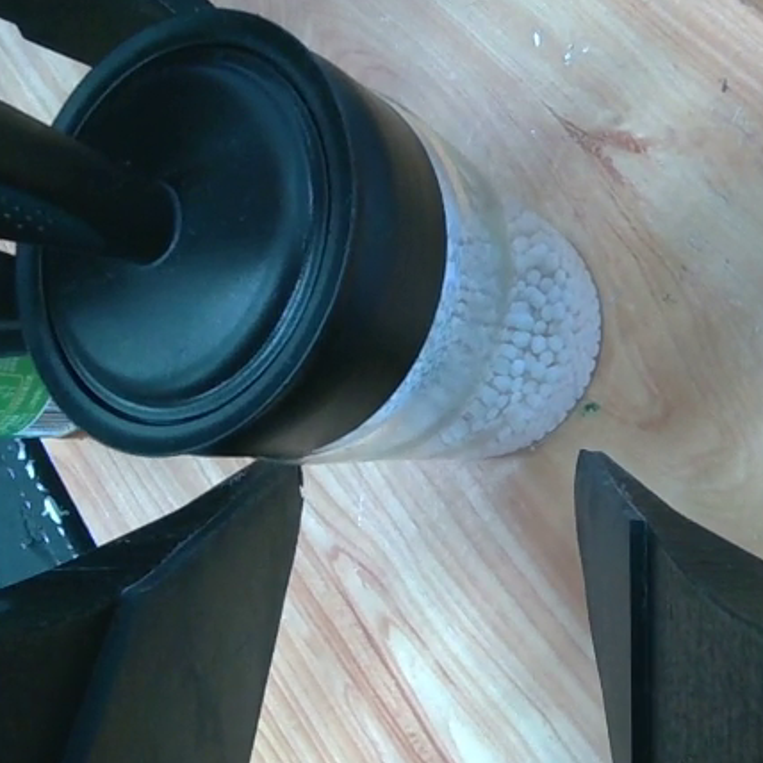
1. L/R offset to the jar at <305, 250> from the tips? Use cm. Use a full sentence.
The lateral offset of the jar at <305, 250> from the gripper fingertips is 1.3 cm left.
